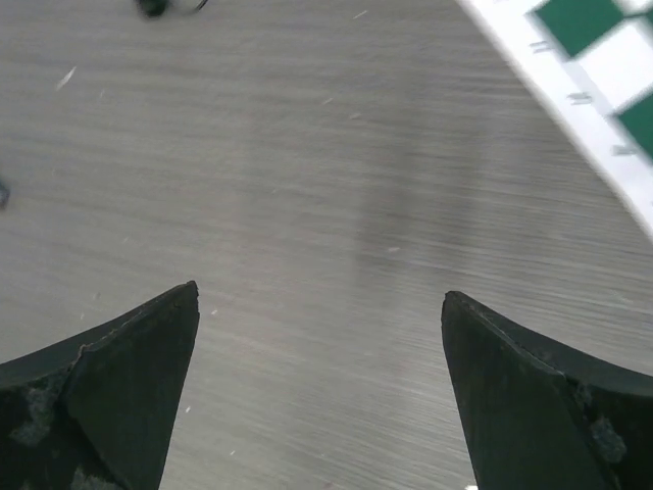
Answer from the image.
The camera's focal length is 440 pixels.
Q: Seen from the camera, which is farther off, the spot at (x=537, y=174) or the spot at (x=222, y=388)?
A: The spot at (x=222, y=388)
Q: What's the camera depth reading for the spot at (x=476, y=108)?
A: 10.4 inches
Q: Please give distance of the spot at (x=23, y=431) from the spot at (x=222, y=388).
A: 11.4 inches
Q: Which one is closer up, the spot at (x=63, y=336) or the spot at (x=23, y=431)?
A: The spot at (x=23, y=431)
